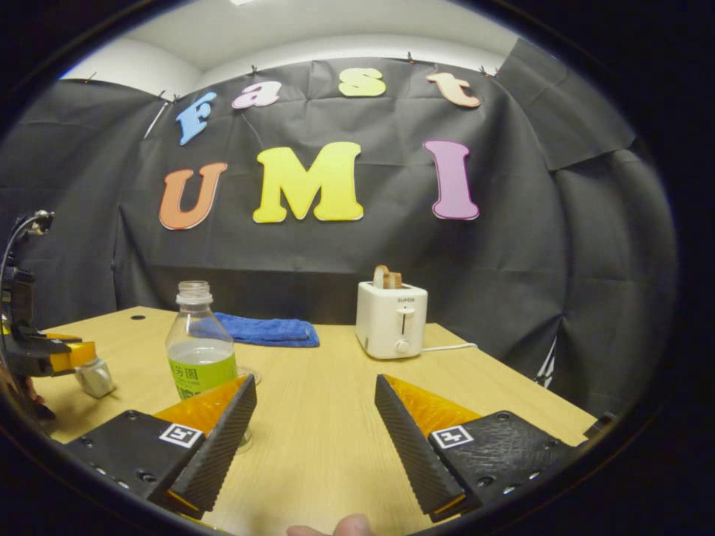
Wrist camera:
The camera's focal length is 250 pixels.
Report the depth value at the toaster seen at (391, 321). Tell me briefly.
0.463 meters, roughly.
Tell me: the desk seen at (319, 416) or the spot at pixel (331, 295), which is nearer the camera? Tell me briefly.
The desk seen at (319, 416) is closest.
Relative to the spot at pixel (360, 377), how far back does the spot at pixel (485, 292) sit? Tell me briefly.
0.272 meters more distance.
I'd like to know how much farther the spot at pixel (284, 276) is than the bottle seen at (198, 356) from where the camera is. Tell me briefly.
The spot at pixel (284, 276) is 0.566 meters farther back.
